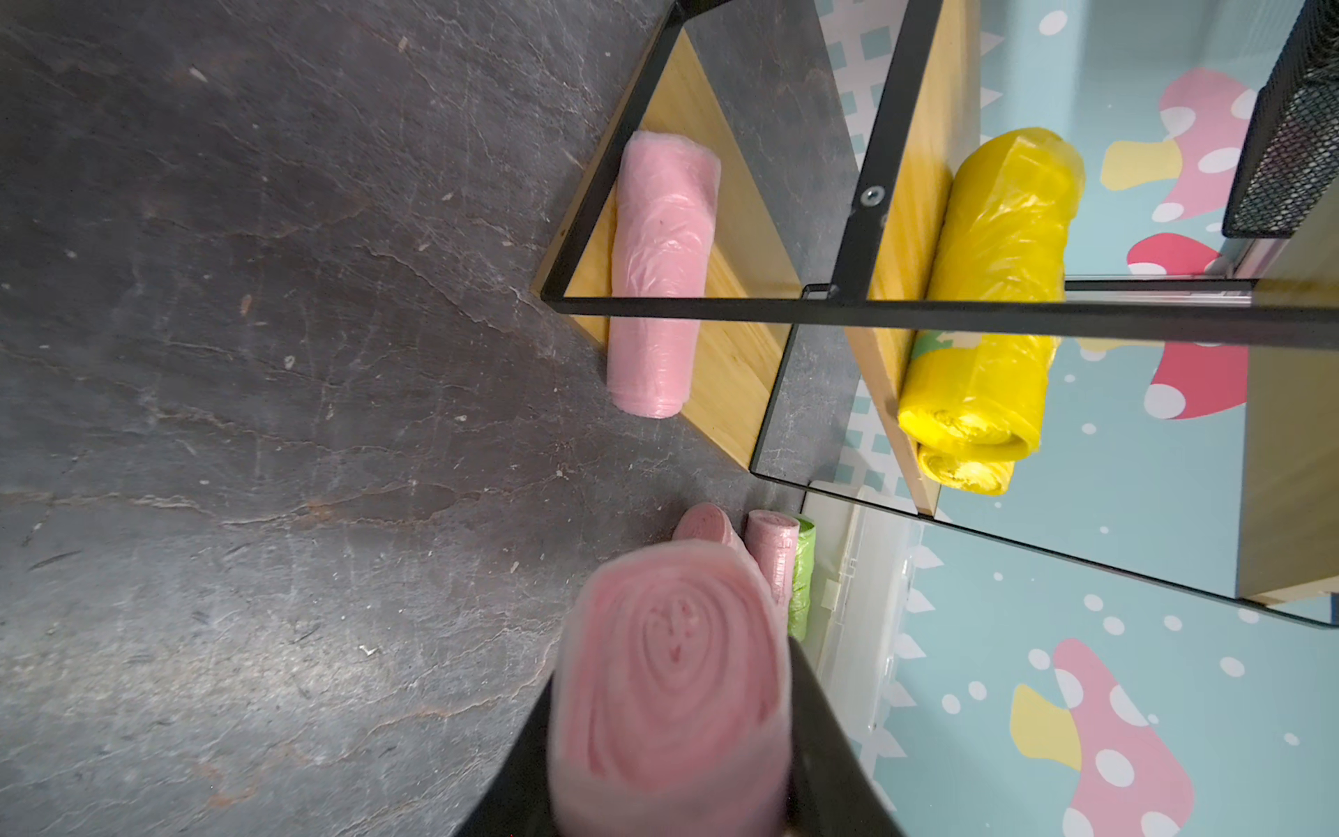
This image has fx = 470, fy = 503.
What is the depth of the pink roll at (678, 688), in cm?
7.4
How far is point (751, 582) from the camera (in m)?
0.081
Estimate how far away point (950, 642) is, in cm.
64.0
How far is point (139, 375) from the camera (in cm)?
14.5
